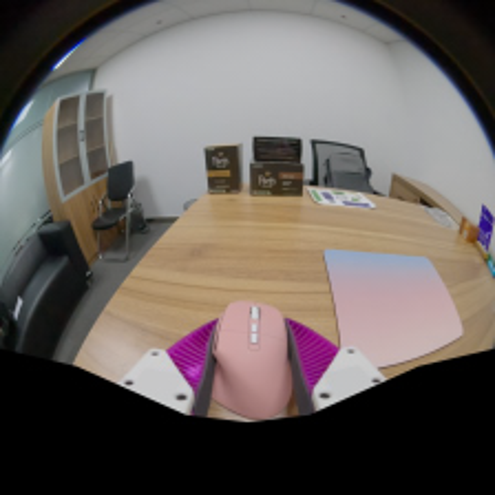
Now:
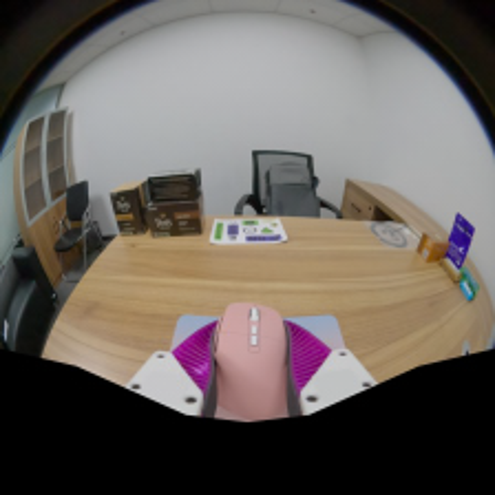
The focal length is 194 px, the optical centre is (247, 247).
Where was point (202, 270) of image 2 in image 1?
[320, 220]
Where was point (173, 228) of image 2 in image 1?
[275, 187]
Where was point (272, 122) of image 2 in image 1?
[325, 115]
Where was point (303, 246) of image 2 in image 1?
[388, 213]
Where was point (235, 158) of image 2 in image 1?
hidden
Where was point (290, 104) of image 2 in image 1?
[340, 100]
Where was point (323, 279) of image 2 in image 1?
[411, 236]
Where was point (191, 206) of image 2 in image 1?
[295, 168]
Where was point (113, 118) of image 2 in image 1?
[162, 101]
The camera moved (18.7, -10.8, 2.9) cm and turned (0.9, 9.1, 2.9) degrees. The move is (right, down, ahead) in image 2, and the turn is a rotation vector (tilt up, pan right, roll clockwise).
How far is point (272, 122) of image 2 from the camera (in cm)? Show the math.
Match in image 1: (325, 115)
Lens distortion: too large to triangulate
Depth by eye ≈ 133.1 cm
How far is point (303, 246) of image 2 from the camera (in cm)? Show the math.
Match in image 1: (388, 213)
Lens distortion: too large to triangulate
Depth by eye ≈ 48.0 cm
